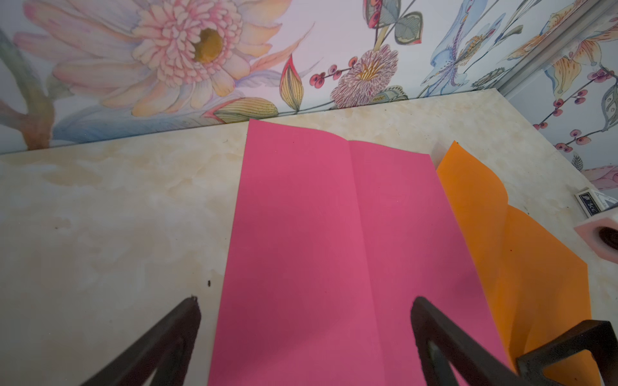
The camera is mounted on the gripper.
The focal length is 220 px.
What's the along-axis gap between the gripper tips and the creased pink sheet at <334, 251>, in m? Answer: 0.066 meters
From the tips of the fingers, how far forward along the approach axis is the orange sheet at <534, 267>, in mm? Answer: 106 millimeters
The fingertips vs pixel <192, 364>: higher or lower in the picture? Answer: Higher
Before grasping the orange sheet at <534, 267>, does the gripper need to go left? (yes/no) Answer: No
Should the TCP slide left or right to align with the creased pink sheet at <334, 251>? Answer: Right
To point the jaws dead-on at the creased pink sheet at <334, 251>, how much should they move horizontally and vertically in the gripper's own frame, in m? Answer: 0.022 meters to the right, 0.028 meters down
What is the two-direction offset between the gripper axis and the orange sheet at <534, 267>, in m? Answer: 0.243 meters to the right, 0.086 meters down
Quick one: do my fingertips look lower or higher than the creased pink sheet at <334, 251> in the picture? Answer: Lower
